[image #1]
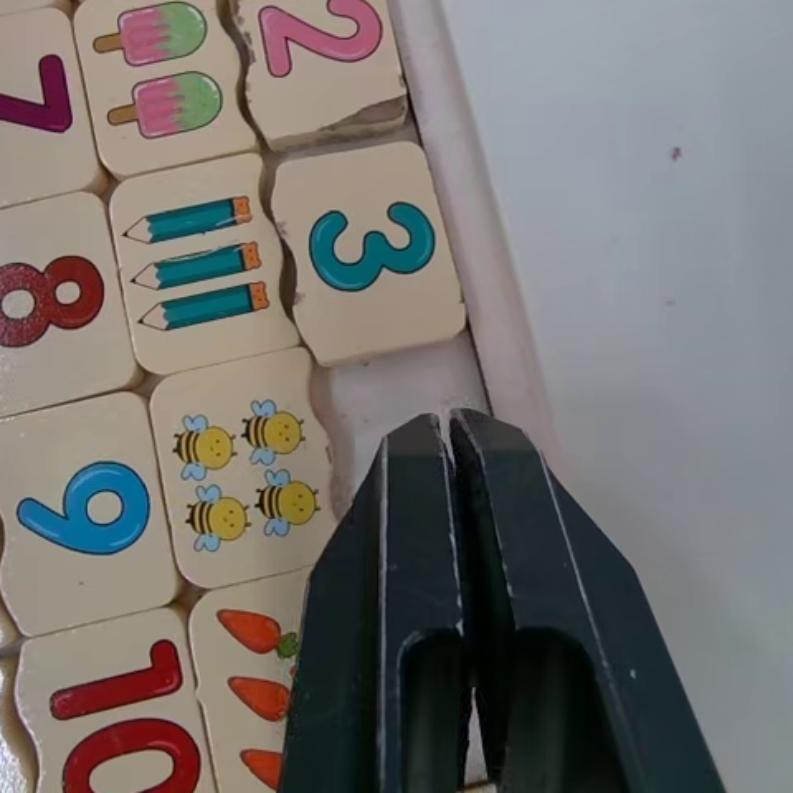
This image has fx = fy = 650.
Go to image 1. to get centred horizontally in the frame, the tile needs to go right.
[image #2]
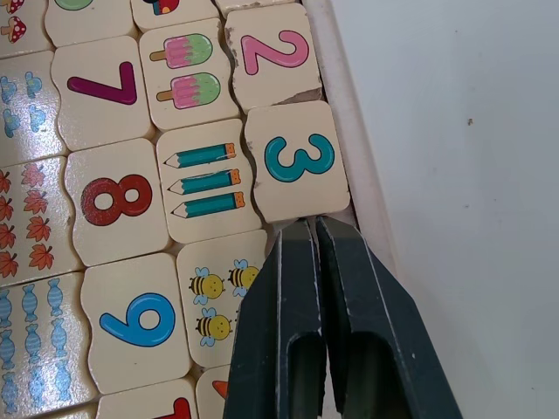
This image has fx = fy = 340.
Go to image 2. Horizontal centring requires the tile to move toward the right.
